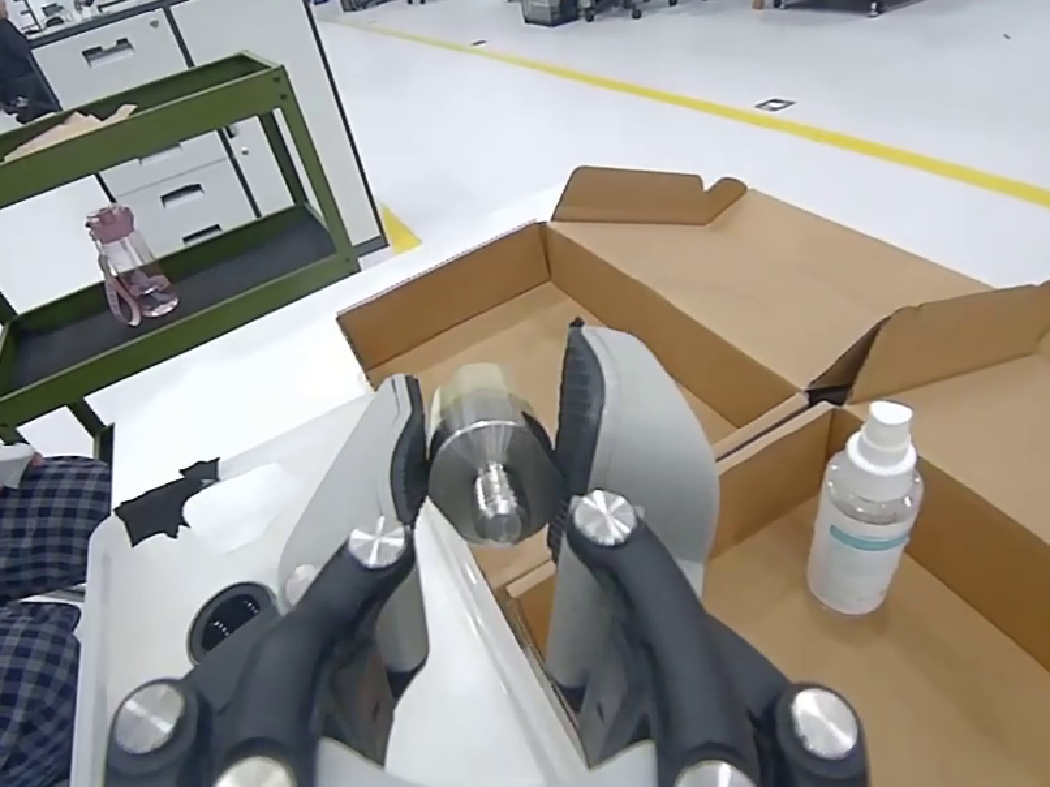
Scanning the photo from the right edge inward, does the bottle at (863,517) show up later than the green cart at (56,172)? No.
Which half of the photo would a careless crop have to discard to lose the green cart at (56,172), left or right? Left.
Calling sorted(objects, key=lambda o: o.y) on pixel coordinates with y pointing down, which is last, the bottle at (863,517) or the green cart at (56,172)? The bottle.
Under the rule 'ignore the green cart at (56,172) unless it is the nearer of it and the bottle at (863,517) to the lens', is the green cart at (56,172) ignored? Yes.
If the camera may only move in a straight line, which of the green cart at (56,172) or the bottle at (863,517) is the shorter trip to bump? The bottle.
